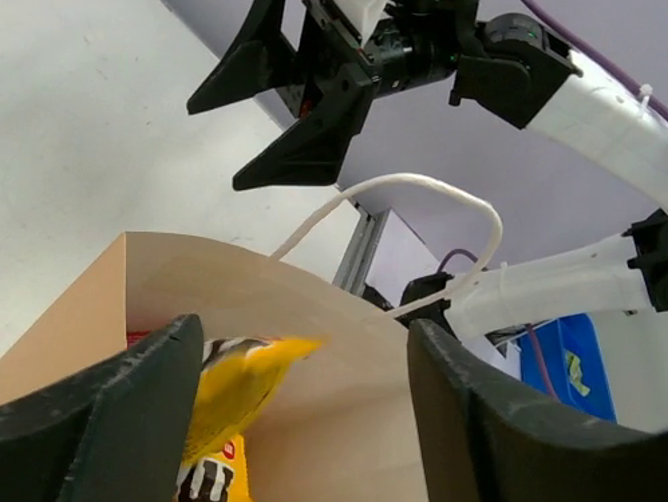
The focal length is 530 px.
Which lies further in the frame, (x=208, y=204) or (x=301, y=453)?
(x=208, y=204)

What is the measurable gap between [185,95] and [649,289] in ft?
1.813

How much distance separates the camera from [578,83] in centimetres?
39.0

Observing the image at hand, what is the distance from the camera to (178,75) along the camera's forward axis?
66.4cm

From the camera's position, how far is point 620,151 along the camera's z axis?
420 mm

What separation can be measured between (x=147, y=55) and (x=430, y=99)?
38.3 centimetres

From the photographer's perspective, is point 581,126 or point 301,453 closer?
point 301,453

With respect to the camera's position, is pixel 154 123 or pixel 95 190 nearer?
pixel 95 190

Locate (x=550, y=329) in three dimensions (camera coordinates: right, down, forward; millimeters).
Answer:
(404, 148, 981)

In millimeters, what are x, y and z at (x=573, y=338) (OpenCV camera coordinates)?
(508, 185, 1114)

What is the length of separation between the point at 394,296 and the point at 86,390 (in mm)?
716

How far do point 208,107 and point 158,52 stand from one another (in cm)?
29.6

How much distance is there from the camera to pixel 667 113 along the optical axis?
0.414 metres

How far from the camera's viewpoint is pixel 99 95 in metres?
0.557

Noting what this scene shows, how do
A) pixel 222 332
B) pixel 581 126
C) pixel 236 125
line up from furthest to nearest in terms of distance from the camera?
pixel 236 125 > pixel 581 126 > pixel 222 332

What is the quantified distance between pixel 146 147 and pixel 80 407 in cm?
53.8

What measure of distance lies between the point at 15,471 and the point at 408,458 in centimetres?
26.5

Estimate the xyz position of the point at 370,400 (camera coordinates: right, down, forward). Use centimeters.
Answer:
(2.2, 9.2, 32.0)

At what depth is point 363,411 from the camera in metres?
0.322

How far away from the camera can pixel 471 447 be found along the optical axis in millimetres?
85

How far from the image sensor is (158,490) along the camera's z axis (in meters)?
0.111

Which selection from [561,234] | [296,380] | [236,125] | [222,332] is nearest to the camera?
[222,332]

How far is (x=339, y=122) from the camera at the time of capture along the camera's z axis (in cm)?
36.0
